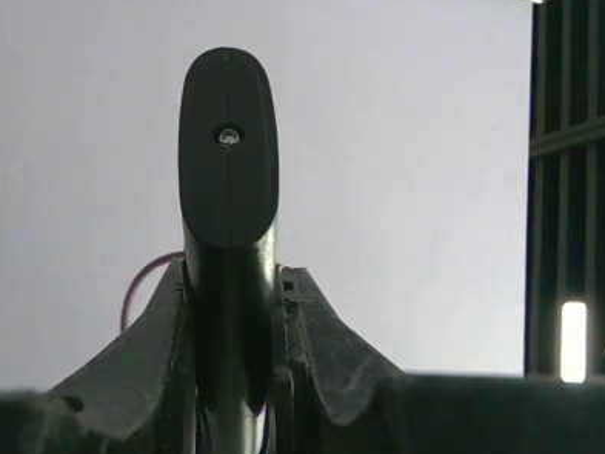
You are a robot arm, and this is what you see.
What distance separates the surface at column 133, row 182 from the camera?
Around 34.6 in.
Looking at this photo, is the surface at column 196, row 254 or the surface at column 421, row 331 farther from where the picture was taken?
The surface at column 421, row 331.
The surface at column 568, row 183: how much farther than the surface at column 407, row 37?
Around 64.5 in.
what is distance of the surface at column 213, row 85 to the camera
Around 3.8 in.
